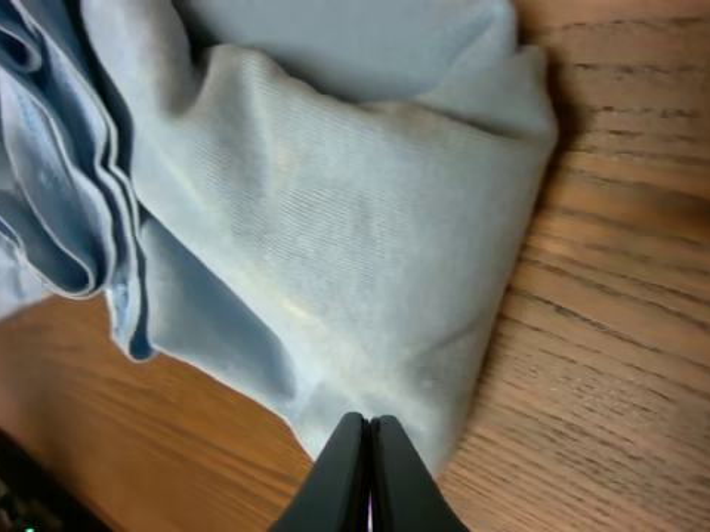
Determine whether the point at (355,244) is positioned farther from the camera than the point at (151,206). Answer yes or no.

No

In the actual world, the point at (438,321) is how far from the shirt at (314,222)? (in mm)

43

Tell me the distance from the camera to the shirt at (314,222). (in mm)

133

